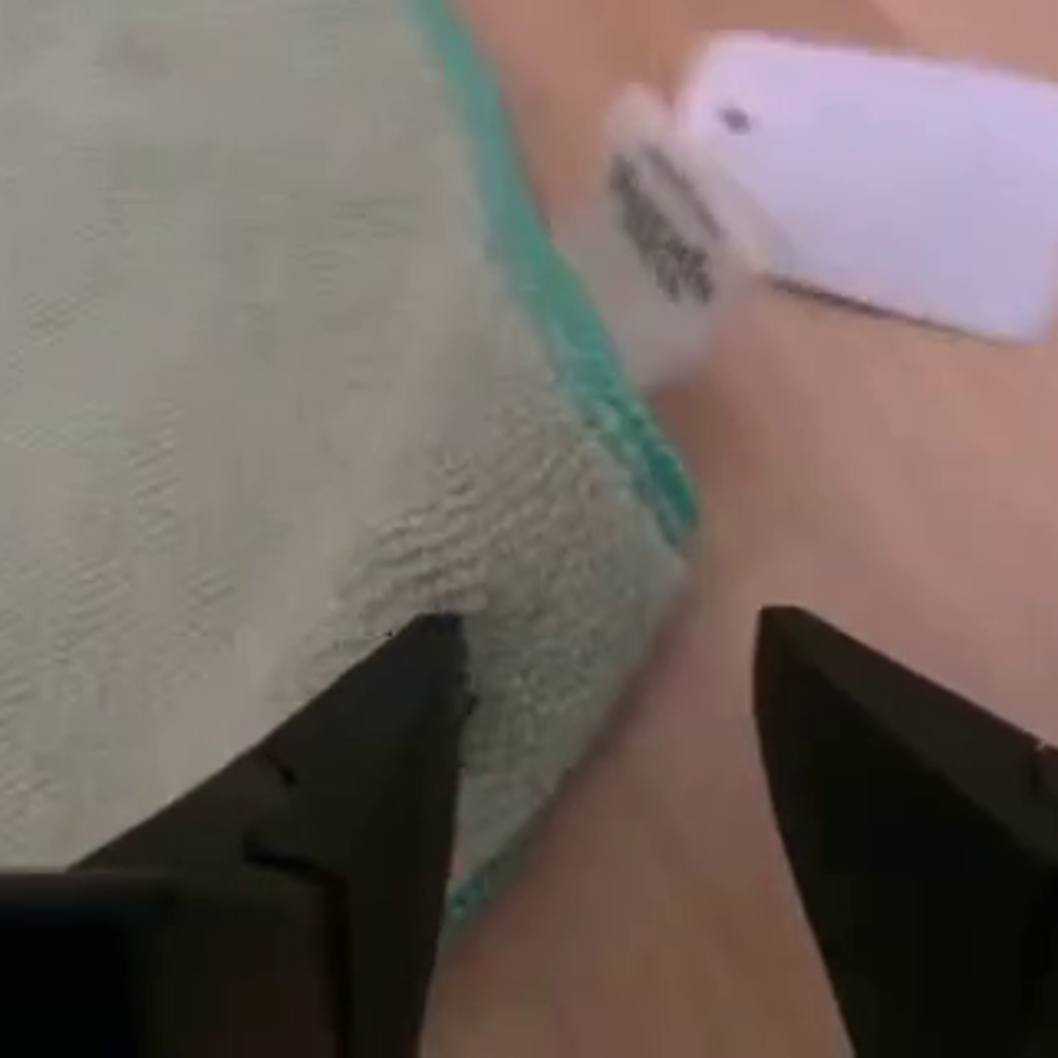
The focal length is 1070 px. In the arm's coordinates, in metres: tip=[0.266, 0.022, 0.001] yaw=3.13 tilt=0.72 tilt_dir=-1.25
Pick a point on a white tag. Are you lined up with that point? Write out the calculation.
White tag: pixel (891, 186)
Going straight down, the gripper lands at: (623, 667)
Error right in the image ≈ 0.034 m
Error up in the image ≈ 0.059 m
Image right, in the arm's axes = (cos(yaw), sin(yaw)) = (cos(3.13), sin(3.13)) = (-1.000, 0.012)
Image up, in the arm's axes = (-sin(yaw), cos(yaw)) = (-0.012, -1.000)
Move = error right × image right + error up × image up = 0.034 × (-1.000, 0.012) + 0.059 × (-0.012, -1.000) = (-0.035, -0.059) m
New position = tip + move = (0.266, 0.022) + (-0.035, -0.059) = (0.231, -0.037) m
Length of the move = √((-0.035)² + (-0.059)²) = 0.069 m
Lined up (within 0.02 m)? 0.069 ≥ 0.02, so no
